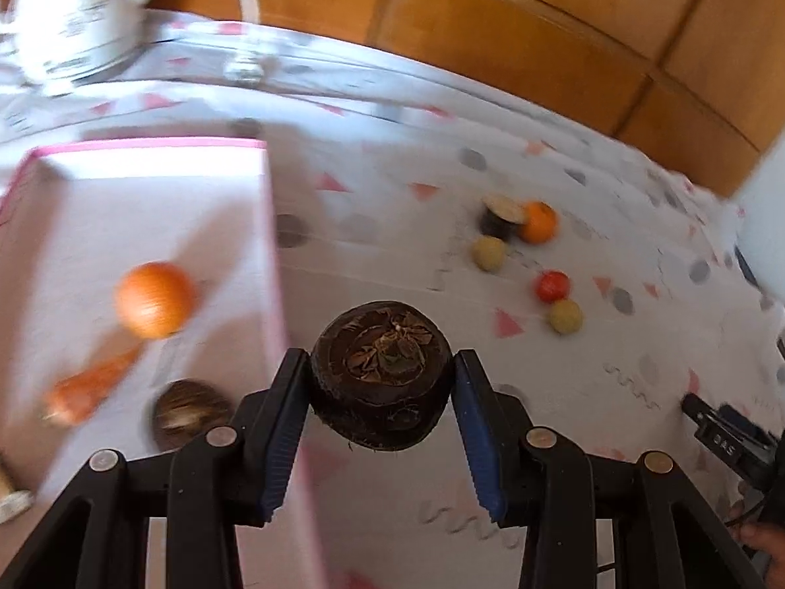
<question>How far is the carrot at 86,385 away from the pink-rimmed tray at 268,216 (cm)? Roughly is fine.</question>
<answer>About 14 centimeters</answer>
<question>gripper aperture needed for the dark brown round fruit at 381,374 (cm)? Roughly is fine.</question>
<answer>About 4 centimeters</answer>
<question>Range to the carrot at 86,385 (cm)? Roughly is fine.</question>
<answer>About 15 centimeters</answer>
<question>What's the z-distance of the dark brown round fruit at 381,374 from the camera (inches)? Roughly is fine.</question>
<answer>About 4 inches</answer>
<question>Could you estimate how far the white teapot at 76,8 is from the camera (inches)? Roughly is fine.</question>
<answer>About 10 inches</answer>
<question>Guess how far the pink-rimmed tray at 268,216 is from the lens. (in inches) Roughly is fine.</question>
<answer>About 9 inches</answer>
